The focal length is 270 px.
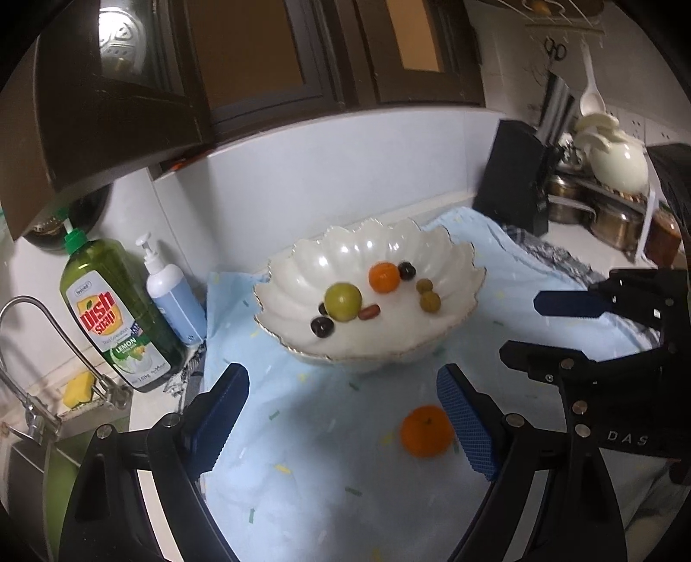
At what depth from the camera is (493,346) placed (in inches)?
10.41

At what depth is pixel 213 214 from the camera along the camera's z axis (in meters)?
0.348

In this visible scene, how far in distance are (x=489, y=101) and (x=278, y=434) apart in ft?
2.772

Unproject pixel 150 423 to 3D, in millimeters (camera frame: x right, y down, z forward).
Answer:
(-260, 176, 258)

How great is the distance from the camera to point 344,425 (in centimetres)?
23.3

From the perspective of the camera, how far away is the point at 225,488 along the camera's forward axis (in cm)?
18.6

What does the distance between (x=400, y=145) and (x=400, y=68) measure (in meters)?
0.196

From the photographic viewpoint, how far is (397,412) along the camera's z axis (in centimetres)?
23.4

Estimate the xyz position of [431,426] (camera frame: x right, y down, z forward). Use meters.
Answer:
(0.071, 0.106, 0.185)

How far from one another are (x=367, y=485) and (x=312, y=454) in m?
0.060

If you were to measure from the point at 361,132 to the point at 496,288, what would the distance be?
0.322 meters

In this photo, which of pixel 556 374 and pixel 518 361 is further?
pixel 518 361

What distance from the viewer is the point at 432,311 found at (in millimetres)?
315

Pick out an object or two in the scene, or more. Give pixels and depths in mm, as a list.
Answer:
- black box (512, 181): 396 mm
- green dish soap bottle (115, 309): 236 mm
- white pump bottle (173, 294): 305 mm
- loose orange (426, 431): 184 mm
- white scalloped bowl (449, 281): 331 mm

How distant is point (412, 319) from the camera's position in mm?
320

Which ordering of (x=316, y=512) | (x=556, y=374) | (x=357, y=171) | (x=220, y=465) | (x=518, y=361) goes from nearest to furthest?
(x=556, y=374) < (x=518, y=361) < (x=316, y=512) < (x=220, y=465) < (x=357, y=171)

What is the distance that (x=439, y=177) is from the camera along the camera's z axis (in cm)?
48.9

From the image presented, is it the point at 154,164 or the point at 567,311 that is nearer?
the point at 567,311
